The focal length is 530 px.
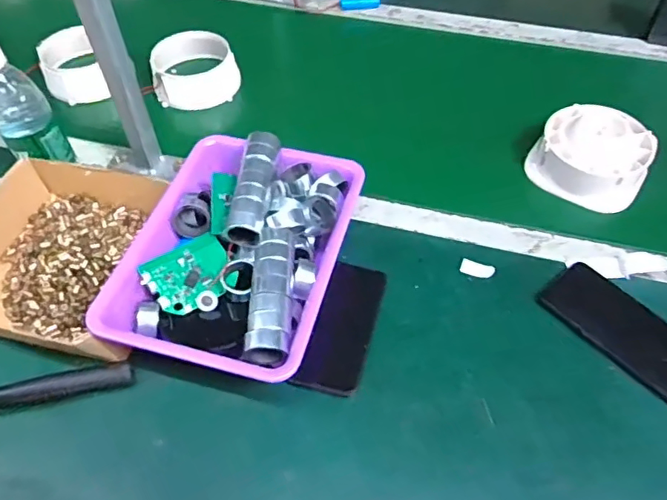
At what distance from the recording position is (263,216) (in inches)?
21.40

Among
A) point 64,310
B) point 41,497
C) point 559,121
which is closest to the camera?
point 41,497

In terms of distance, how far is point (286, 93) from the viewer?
1.027 metres

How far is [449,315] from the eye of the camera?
549mm

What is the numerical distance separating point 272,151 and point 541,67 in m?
0.522

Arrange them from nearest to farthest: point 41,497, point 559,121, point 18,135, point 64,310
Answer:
point 41,497 < point 64,310 < point 18,135 < point 559,121

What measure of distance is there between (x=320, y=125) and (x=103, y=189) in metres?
0.504

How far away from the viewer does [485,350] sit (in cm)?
52.4

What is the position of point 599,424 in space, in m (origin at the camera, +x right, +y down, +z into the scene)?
(0.243, 0.159, 0.475)

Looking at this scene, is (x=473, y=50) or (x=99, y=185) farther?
(x=473, y=50)

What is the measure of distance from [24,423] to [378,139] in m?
0.779

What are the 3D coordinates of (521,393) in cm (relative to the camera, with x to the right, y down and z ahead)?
(17.7, 13.5, 49.1)

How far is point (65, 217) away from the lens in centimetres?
61.7

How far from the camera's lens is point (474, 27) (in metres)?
0.875

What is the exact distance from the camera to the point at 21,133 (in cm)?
60.7

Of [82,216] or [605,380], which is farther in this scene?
[82,216]

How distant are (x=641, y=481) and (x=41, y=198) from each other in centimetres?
69.3

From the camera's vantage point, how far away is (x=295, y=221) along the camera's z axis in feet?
1.748

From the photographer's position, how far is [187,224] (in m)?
0.582

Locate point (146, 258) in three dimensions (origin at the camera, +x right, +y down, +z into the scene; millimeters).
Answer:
(-187, 9, 535)

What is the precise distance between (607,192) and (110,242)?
1.900ft

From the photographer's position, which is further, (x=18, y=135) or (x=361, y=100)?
(x=361, y=100)

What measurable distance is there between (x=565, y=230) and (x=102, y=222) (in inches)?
30.76
